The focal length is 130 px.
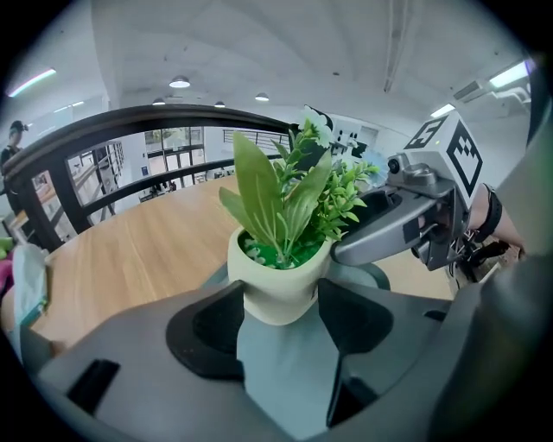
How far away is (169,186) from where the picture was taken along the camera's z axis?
481.8 cm

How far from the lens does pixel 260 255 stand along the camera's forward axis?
94 mm

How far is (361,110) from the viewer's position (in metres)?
3.623

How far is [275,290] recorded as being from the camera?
8.0 cm

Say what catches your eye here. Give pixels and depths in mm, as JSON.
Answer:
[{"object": "pot", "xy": [279, 287], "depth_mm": 79}]

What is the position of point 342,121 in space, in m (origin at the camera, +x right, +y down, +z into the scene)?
(2.840, -4.313, 4.684)

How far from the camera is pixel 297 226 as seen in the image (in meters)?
0.090

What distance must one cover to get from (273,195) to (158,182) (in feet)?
1.684

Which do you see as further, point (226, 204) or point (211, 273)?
point (211, 273)

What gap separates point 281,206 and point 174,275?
0.564 ft

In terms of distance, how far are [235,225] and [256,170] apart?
18.8 centimetres

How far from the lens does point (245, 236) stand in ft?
0.327

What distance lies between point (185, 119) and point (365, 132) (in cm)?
691.5

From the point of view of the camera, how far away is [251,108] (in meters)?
5.039

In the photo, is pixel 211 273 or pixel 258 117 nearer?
pixel 211 273

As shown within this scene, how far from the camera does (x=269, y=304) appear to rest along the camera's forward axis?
0.282ft

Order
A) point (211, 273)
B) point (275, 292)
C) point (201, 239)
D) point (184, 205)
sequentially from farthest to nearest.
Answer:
point (184, 205)
point (201, 239)
point (211, 273)
point (275, 292)

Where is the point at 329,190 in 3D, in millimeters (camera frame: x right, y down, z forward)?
(40, -21, 97)
